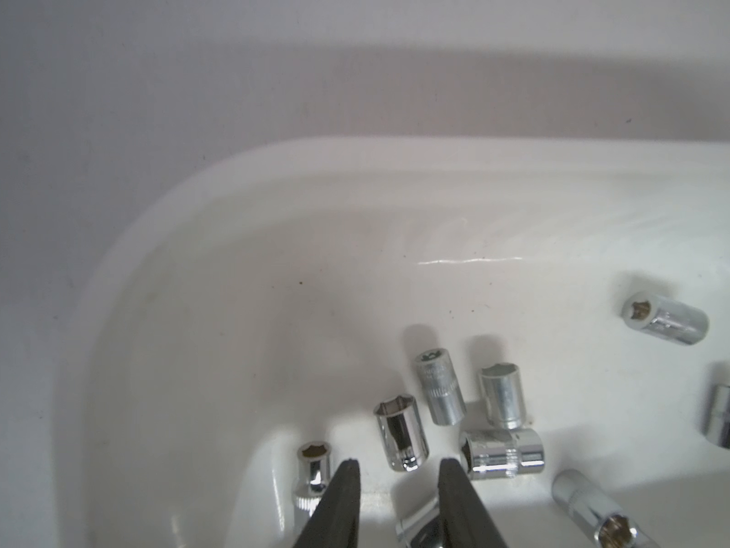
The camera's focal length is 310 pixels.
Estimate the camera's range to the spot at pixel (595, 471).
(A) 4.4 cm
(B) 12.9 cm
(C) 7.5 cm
B
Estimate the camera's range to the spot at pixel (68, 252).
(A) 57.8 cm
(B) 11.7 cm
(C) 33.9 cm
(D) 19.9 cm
B
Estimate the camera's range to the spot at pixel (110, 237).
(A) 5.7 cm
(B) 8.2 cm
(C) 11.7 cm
C
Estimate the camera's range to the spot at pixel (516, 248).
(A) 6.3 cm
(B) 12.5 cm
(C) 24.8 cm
B
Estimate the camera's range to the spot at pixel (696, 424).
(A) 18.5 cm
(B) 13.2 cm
B
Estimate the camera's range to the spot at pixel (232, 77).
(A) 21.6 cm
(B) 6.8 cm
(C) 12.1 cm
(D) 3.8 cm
C
